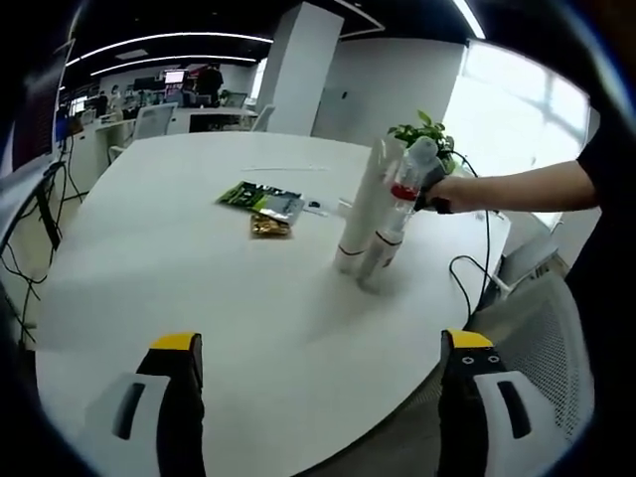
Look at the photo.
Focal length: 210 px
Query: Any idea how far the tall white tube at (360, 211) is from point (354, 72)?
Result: 375.5 centimetres
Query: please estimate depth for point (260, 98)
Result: 258.1 centimetres
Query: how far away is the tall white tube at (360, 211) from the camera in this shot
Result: 24.1 centimetres
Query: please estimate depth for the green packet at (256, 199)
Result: 39.2 centimetres
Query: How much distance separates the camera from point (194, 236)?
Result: 27.5 centimetres
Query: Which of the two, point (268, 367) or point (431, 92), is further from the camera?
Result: Point (431, 92)
